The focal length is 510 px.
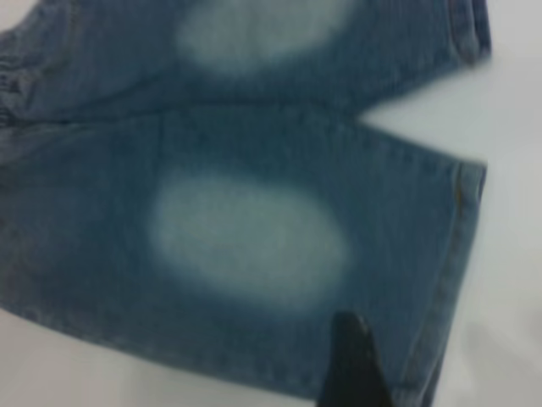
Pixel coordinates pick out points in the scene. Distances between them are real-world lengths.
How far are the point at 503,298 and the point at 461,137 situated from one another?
0.119 meters

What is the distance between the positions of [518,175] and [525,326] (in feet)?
0.338

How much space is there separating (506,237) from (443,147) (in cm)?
7.9

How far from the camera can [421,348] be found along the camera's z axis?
0.358 meters

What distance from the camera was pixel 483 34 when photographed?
1.267 feet

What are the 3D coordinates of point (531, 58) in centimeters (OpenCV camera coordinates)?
(19.3, -11.0, 37.9)

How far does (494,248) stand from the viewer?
0.362m

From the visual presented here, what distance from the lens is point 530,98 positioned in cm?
37.4

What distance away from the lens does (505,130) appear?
1.226ft

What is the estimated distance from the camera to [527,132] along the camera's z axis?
14.53 inches

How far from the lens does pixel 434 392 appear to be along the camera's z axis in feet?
1.174

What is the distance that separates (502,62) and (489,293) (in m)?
0.169

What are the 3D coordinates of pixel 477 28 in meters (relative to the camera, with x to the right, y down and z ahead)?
(0.158, -0.135, 0.389)

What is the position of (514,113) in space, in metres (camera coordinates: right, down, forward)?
(0.178, -0.068, 0.374)

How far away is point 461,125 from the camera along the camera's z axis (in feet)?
1.261

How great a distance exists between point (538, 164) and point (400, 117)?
0.102 metres

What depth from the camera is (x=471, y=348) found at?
0.356 metres
